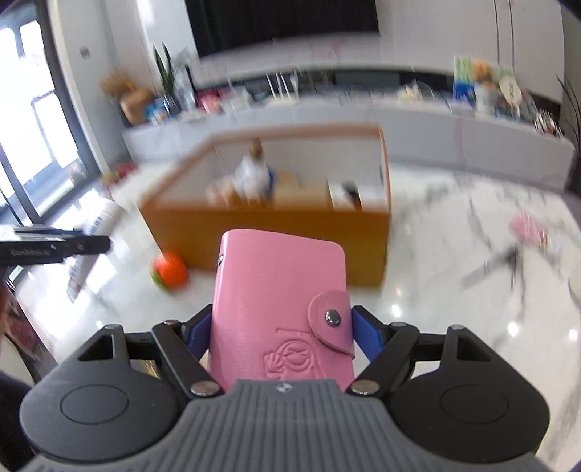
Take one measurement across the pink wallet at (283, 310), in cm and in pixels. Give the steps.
Actual size ~ 6.4 cm
Endpoints: (212, 310), (350, 310)
Size in the image = 350 - 212 = 138 px
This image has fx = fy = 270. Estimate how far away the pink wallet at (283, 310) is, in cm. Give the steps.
Distance = focal length * actual size / size in the image = 270 * 6.4 / 138 = 12.5 cm
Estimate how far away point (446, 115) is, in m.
1.076
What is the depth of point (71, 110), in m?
1.709
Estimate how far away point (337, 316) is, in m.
0.119
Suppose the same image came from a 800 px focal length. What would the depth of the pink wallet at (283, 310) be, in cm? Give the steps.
Distance = focal length * actual size / size in the image = 800 * 6.4 / 138 = 37.1 cm
